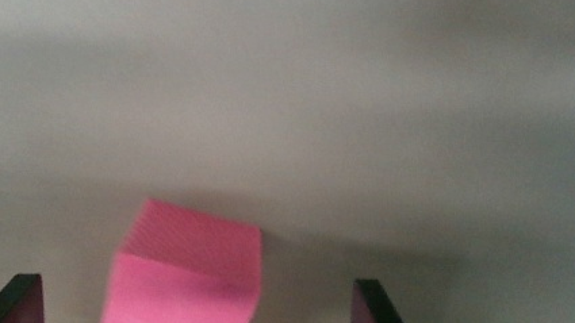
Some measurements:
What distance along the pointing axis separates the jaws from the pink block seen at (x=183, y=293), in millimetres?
45 mm.
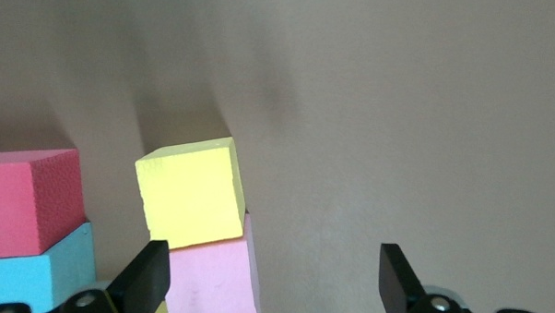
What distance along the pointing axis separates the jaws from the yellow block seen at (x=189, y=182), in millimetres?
59 mm.
